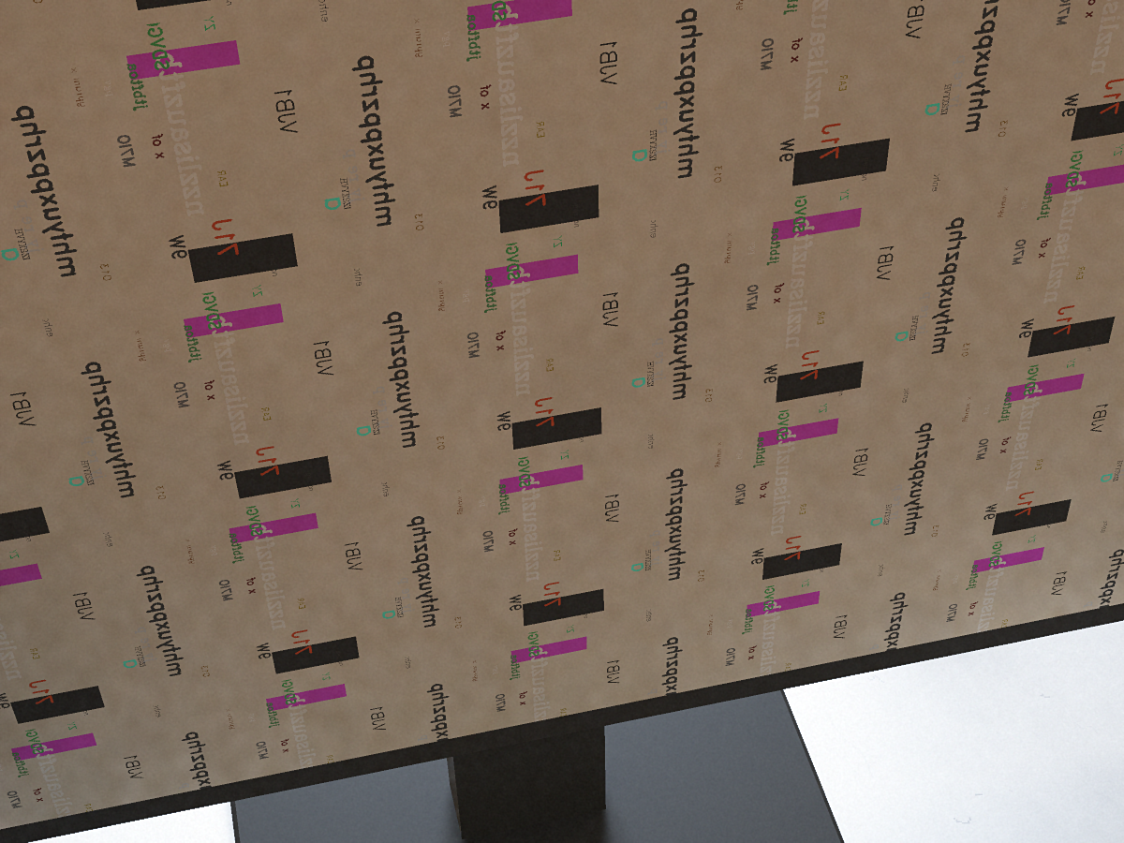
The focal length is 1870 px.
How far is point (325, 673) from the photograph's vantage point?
59.7 cm

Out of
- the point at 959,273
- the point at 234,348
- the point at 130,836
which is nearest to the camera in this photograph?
the point at 234,348

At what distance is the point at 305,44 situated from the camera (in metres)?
0.440

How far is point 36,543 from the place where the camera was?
53.0 centimetres

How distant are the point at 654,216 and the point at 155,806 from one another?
0.895ft

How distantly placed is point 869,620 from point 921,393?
0.105 m

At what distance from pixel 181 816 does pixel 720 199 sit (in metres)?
0.356

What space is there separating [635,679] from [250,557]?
5.94 inches

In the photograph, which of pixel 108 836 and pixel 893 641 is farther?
pixel 108 836

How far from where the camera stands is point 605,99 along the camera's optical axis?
470 millimetres

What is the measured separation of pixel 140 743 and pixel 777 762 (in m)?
0.248

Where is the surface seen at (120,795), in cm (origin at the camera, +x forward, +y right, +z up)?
(61.5, -14.5, -12.3)

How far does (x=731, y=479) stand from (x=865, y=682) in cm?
21.0

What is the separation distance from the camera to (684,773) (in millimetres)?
713

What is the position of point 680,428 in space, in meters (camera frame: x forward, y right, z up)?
(0.557, 0.035, -0.002)

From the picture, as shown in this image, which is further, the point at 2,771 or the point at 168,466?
the point at 2,771

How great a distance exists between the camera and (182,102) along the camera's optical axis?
443 millimetres

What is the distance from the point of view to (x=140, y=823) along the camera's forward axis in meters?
0.715

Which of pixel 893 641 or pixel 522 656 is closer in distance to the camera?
pixel 522 656

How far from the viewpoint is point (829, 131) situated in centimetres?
49.3

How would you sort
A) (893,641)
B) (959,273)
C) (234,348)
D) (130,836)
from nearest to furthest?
1. (234,348)
2. (959,273)
3. (893,641)
4. (130,836)

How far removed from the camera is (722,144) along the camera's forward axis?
1.602 ft

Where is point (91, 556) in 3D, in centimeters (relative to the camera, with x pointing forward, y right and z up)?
(53.8, -13.5, -3.9)
